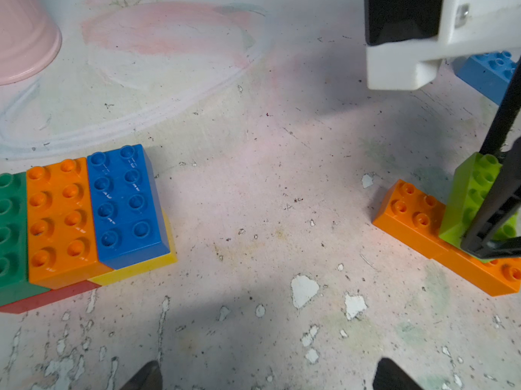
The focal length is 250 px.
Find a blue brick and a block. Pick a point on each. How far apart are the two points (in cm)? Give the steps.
Blue brick: at (126, 205), depth ≈ 14.2 cm
Block: at (65, 263), depth ≈ 12.9 cm
Offset across the image ≈ 3.6 cm
Depth offset = 14.2 − 12.9 = 1.3 cm
Straight-line distance = √(offset across the image² + depth offset²) = √(3.6² + 1.3²) = 3.8 cm
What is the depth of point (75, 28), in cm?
24.3
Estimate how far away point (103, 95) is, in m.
0.216
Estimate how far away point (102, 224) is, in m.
0.137
